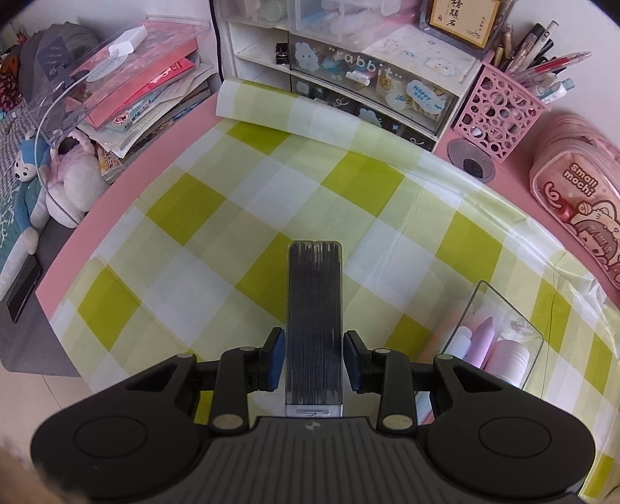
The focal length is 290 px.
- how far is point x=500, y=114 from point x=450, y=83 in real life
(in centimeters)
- 10.7 cm
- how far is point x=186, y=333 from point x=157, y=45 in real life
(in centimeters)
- 45.4 cm
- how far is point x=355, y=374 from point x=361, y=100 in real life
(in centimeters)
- 21.0 cm
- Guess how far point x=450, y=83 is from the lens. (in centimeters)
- 15.6 cm
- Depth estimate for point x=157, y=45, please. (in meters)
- 0.310 m
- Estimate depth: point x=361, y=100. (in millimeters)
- 209 mm
